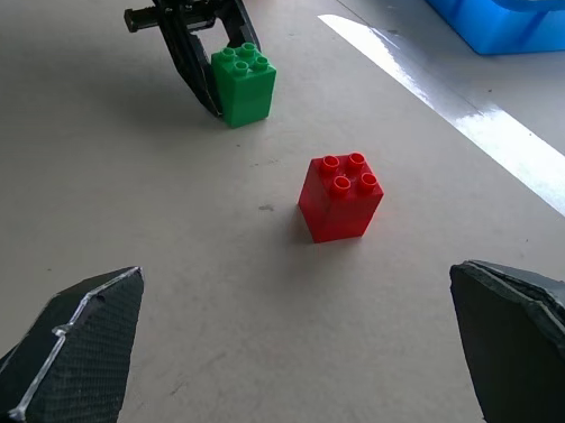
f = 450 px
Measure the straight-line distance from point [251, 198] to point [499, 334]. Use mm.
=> The straight-line distance between point [251, 198] and point [499, 334] is 187 millimeters.
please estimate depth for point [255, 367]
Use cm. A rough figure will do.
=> Point [255, 367] has a depth from the camera of 19 centimeters.
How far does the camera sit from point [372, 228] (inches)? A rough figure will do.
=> The distance between the lens and point [372, 228] is 10 inches.
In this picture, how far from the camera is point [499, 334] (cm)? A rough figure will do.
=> Measured from the camera, point [499, 334] is 8 centimeters away.
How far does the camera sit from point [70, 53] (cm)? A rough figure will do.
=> From the lens, point [70, 53] is about 31 centimeters away.
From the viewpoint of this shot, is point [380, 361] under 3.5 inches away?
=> no
